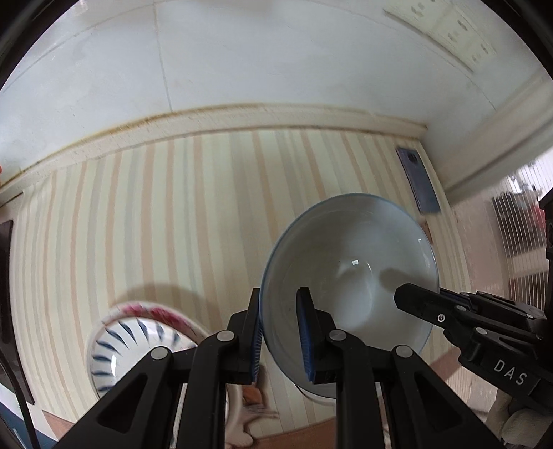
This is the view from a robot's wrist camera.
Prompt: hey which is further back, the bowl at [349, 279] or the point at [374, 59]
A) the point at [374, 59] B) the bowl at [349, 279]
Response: A)

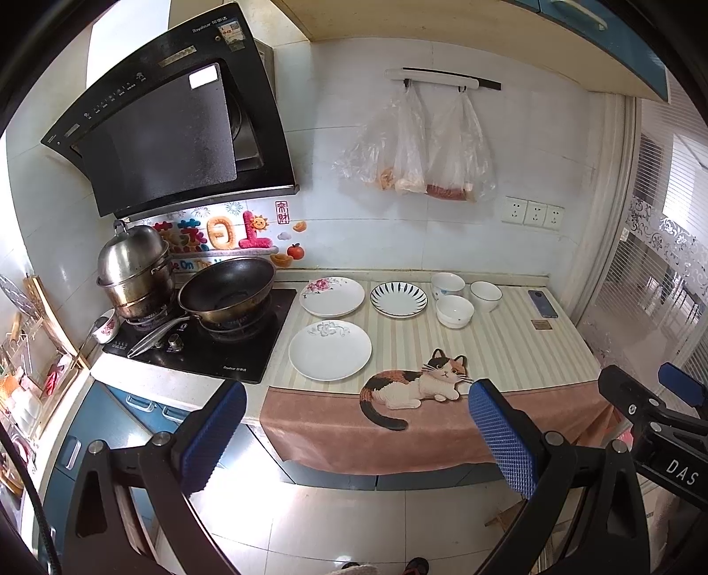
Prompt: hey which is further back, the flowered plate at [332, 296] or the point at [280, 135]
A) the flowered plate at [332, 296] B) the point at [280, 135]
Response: A)

